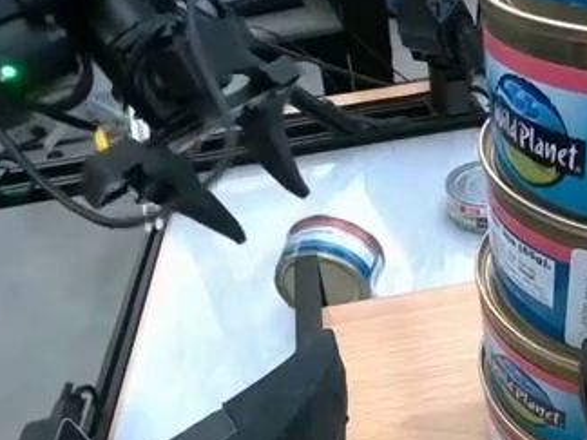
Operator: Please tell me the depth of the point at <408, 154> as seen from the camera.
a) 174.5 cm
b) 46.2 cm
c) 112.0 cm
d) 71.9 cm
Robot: d)
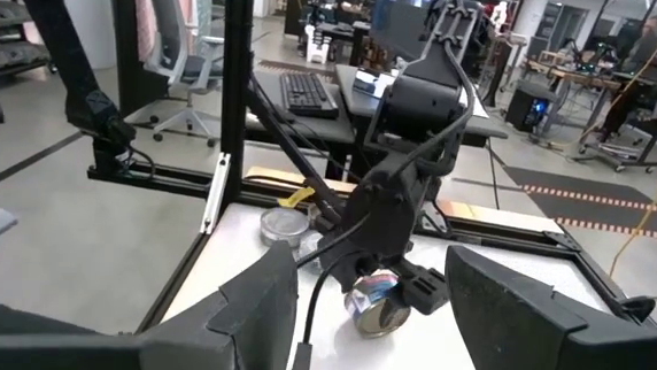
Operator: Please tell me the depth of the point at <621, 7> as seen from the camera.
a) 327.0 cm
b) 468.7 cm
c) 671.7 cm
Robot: b)
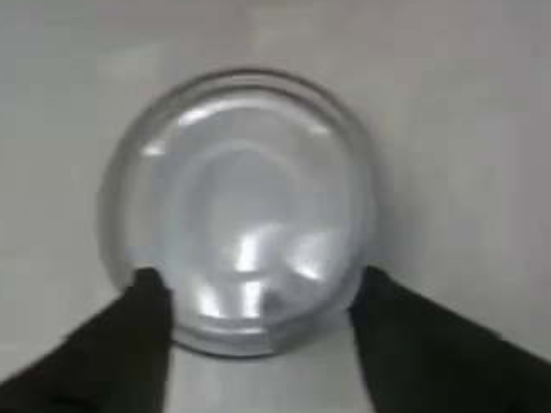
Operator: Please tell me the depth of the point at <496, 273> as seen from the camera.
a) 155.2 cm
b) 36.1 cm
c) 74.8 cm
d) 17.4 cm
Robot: d)
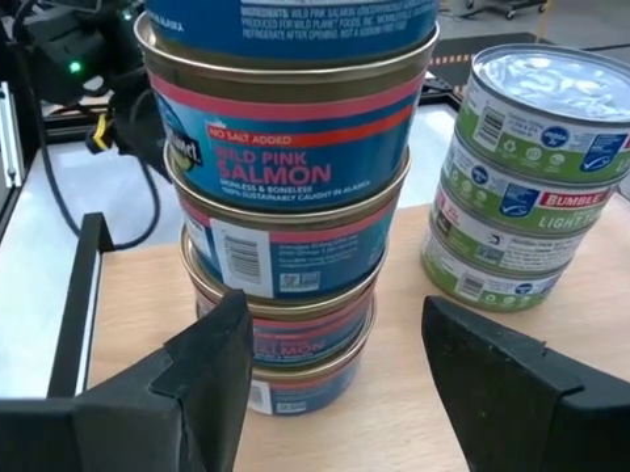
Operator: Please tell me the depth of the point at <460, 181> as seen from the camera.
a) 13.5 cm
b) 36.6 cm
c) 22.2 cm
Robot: c)
